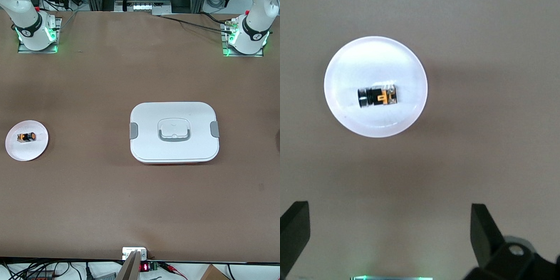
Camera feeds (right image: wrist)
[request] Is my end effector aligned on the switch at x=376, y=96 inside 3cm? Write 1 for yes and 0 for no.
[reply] 0
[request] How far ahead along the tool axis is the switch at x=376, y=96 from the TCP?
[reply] Estimated 12.7in.
